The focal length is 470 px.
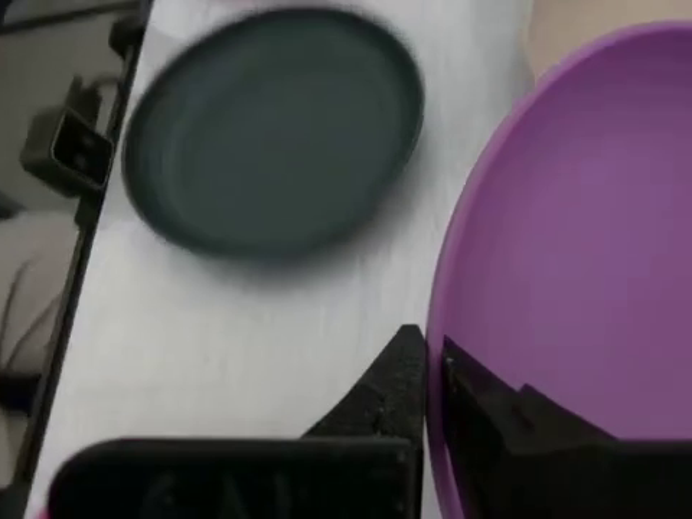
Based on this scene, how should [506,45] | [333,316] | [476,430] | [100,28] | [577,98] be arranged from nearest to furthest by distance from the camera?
[476,430], [577,98], [333,316], [506,45], [100,28]

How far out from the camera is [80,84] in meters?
0.346

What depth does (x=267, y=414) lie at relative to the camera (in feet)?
0.820

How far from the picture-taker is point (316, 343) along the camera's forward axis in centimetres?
25.6

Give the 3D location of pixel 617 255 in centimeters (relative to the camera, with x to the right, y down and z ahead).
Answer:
(7.9, -0.1, 13.0)

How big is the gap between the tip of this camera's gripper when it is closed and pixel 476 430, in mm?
41

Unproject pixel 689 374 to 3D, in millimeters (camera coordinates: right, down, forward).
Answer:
(103, 34, 133)

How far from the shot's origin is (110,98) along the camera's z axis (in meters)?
0.360

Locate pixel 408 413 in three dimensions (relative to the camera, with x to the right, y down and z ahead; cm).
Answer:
(0.9, 2.2, 6.5)

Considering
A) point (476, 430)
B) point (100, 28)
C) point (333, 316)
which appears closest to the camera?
point (476, 430)

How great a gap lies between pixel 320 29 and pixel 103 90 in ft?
0.566

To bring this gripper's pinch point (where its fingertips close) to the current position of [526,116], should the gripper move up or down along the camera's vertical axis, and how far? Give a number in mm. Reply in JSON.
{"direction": "up", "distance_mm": 55}

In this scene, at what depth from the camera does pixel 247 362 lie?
0.865ft

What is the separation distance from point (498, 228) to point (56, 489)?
0.347ft

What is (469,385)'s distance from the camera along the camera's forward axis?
7.3cm

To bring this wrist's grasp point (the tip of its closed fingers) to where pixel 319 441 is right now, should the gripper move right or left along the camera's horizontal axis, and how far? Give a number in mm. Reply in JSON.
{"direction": "left", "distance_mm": 20}

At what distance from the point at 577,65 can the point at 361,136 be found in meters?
0.179

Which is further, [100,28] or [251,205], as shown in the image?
[100,28]

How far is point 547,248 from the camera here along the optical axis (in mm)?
125

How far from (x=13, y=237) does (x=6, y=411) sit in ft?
0.626

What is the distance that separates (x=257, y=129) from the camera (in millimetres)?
313

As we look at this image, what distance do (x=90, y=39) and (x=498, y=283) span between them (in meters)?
2.131

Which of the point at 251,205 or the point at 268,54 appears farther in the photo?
the point at 268,54

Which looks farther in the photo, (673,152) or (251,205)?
(251,205)

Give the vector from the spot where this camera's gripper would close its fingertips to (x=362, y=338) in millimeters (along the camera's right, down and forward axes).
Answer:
(-8, 23, 142)

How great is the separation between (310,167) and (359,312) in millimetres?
96

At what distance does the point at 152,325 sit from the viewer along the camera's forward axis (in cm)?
29.0
